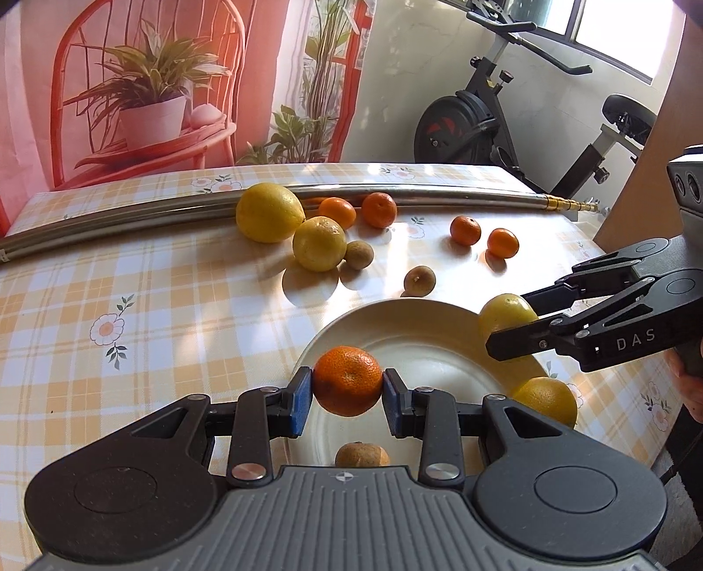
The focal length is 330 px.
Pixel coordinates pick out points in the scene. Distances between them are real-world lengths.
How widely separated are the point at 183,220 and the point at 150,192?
0.11 meters

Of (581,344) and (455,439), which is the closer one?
(455,439)

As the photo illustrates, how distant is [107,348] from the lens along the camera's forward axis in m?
0.19

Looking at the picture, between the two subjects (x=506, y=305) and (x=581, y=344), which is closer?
(x=581, y=344)

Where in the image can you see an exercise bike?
(505, 118)

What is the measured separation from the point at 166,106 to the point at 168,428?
61.1 centimetres

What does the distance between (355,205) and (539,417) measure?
321mm

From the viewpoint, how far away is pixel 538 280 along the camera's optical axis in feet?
1.15

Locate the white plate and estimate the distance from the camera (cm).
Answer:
(421, 316), 24.4 cm

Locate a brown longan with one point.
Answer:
(361, 454)

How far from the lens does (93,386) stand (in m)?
0.17

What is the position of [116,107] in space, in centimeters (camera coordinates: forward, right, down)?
(38.0, -38.4, -31.8)

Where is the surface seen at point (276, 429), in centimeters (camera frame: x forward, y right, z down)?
(9.7, -2.2, 4.2)

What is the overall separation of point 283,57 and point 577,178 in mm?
893

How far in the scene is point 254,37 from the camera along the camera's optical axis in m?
0.52

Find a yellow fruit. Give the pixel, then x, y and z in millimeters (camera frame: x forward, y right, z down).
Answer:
(547, 398), at (167, 123, 61)

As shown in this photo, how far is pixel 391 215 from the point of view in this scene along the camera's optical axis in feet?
1.12

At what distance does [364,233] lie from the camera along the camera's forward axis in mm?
344

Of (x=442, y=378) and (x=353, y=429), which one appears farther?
(x=442, y=378)

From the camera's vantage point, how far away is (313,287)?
27.5 centimetres

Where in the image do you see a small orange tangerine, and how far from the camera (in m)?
(347,379), 0.140 m

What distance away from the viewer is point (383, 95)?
1.31 meters
